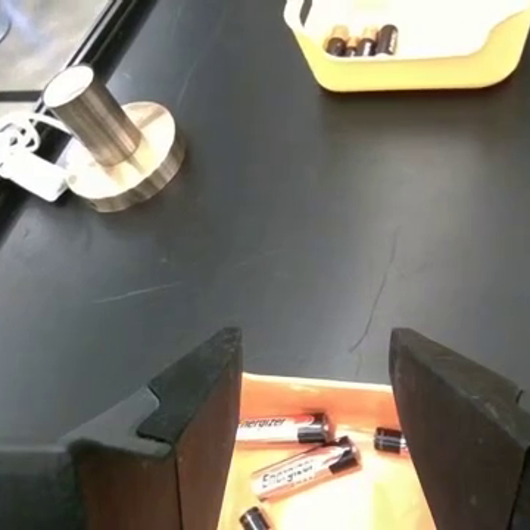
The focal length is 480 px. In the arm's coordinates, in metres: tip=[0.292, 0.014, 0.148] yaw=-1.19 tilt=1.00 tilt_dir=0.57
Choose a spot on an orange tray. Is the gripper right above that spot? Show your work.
Orange tray: at (305, 396)
Going straight down, the gripper lands at: (387, 489)
Offset right in the picture ≈ -0.032 m
Offset up in the picture ≈ 0.039 m
Picture right, in the arm's axes = (cos(yaw), sin(yaw)) = (cos(-1.19), sin(-1.19)) = (0.372, -0.928)
Picture up, in the arm's axes = (-sin(yaw), cos(yaw)) = (0.928, 0.372)
Move = offset right × picture right + offset up × picture up = -0.032 × (0.372, -0.928) + 0.039 × (0.928, 0.372) = (0.024, 0.044) m
Target = tip + move = (0.292, 0.014) + (0.024, 0.044) = (0.316, 0.058) m
Length of the move = √(0.024² + 0.044²) = 0.050 m
Lined up (within 0.02 m)? 0.050 ≥ 0.02, so no
